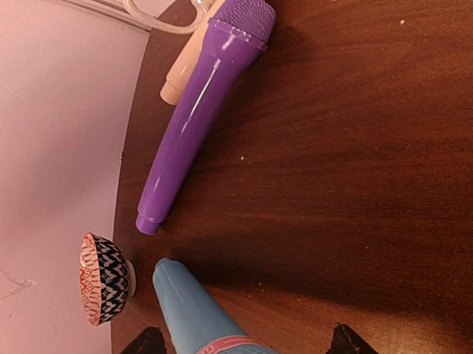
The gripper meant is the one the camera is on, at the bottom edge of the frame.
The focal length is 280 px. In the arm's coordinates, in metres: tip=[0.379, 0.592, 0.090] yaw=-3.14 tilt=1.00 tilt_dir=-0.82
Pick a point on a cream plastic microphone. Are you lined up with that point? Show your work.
Cream plastic microphone: at (180, 73)
Going straight down, the gripper lands at: (334, 313)
Gap right in the image ≈ -0.113 m
Gap up in the image ≈ 0.202 m
Image right, in the arm's axes = (cos(yaw), sin(yaw)) = (cos(-3.14), sin(-3.14)) = (-1.000, -0.002)
Image up, in the arm's axes = (-sin(yaw), cos(yaw)) = (0.002, -1.000)
Move = gap right * image right + gap up * image up = -0.113 * (-1.000, -0.002) + 0.202 * (0.002, -1.000) = (0.113, -0.202) m
Goal = tip + move = (0.379, 0.592) + (0.113, -0.202) = (0.492, 0.390) m
Distance to move = sqrt(0.113^2 + (-0.202)^2) = 0.231 m
Lined up (within 0.02 m)? 0.231 >= 0.02, so no
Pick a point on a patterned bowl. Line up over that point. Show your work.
Patterned bowl: at (108, 277)
Going straight down, the gripper lands at: (334, 313)
Gap right in the image ≈ -0.226 m
Gap up in the image ≈ 0.011 m
Image right, in the arm's axes = (cos(yaw), sin(yaw)) = (cos(-3.14), sin(-3.14)) = (-1.000, -0.002)
Image up, in the arm's axes = (-sin(yaw), cos(yaw)) = (0.002, -1.000)
Move = gap right * image right + gap up * image up = -0.226 * (-1.000, -0.002) + 0.011 * (0.002, -1.000) = (0.226, -0.011) m
Goal = tip + move = (0.379, 0.592) + (0.226, -0.011) = (0.605, 0.581) m
Distance to move = sqrt(0.226^2 + (-0.011)^2) = 0.226 m
Already lined up (within 0.02 m)? 0.226 >= 0.02, so no
